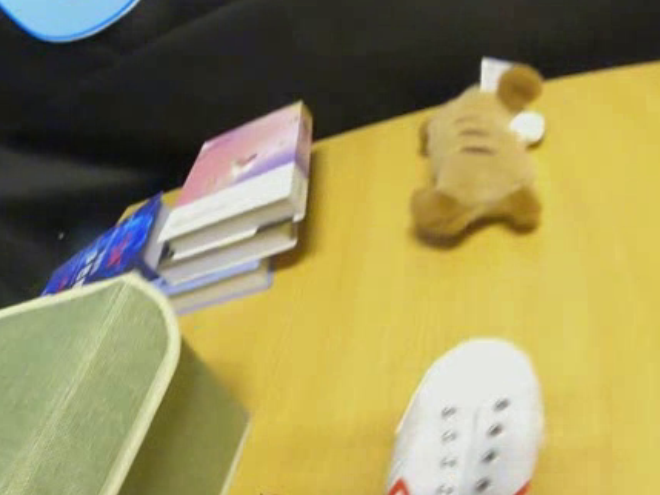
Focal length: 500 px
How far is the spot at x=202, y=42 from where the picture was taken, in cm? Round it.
Around 71cm
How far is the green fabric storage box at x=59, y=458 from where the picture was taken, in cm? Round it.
Around 22cm
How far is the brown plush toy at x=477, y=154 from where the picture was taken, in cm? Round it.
Around 45cm
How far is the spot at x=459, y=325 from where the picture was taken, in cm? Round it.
Around 38cm
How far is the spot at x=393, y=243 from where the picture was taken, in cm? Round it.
Around 51cm
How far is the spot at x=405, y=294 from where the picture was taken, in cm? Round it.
Around 44cm
